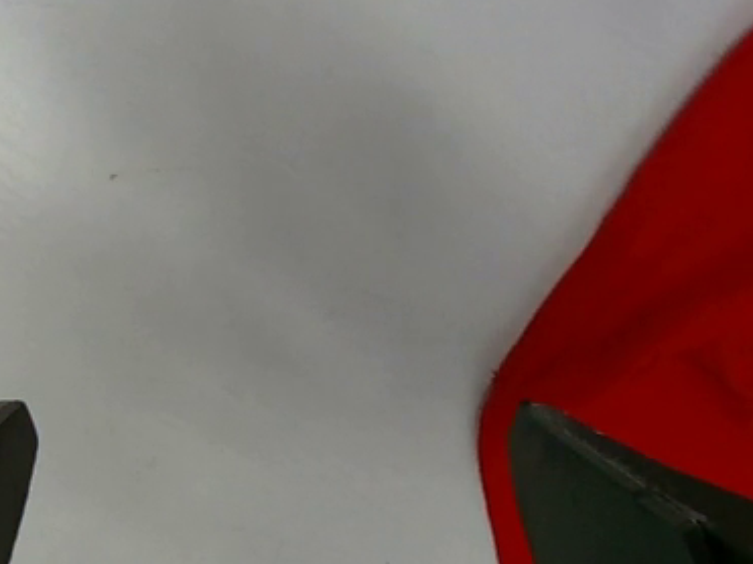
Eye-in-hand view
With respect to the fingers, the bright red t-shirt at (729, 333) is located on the right.
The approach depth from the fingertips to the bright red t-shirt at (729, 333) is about 0.060 metres.
